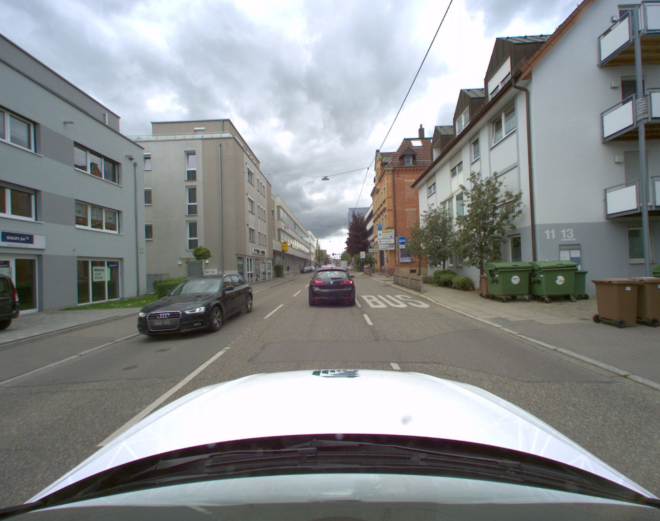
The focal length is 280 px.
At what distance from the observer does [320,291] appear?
32.3ft

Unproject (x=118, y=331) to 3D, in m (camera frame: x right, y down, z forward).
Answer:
(-5.87, 1.93, 7.84)

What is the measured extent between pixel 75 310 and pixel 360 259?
141 ft

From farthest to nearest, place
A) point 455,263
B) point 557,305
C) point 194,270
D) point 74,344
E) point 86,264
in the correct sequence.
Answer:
point 194,270 → point 455,263 → point 86,264 → point 557,305 → point 74,344

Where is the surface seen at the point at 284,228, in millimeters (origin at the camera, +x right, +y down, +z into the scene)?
(-8456, -5781, 52404)

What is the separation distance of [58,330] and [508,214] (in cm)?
1652

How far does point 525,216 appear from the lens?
11.4m

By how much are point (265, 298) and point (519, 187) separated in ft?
41.5

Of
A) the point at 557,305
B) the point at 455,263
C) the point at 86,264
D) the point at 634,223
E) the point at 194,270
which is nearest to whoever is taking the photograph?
the point at 557,305

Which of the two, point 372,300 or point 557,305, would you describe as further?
point 372,300

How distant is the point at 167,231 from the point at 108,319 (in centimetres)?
1472

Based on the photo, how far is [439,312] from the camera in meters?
8.91

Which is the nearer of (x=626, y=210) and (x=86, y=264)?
(x=626, y=210)

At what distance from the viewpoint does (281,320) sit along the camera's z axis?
8.19 meters

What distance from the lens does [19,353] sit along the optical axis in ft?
19.2

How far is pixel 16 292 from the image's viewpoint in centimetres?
805

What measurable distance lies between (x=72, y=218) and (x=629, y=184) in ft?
76.9

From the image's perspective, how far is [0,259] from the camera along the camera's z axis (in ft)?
34.3

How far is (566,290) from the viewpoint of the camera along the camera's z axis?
9639mm

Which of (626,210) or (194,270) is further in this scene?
(194,270)

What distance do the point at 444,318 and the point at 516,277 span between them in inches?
164

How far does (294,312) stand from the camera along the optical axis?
9284mm

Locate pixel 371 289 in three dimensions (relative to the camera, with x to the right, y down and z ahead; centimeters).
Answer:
(258, 177, 1729)
